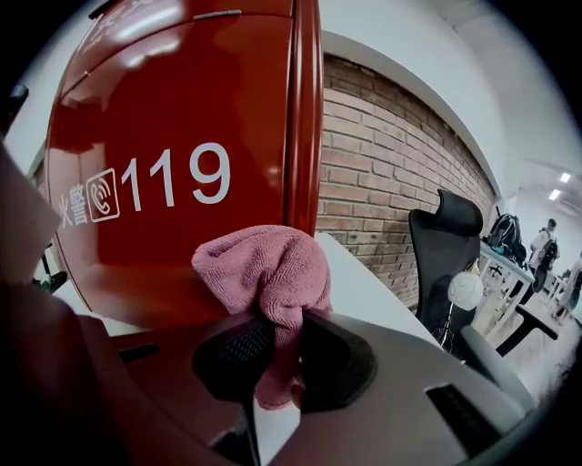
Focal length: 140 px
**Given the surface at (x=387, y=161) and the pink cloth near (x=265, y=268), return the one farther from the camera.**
the surface at (x=387, y=161)

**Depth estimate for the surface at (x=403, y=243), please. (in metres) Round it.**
about 0.59 m

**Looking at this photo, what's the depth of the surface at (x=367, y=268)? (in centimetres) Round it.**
about 61 cm

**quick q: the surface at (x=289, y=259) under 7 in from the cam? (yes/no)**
yes

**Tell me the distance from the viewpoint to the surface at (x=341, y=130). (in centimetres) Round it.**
about 38 cm

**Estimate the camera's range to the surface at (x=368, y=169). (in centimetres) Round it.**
about 44 cm

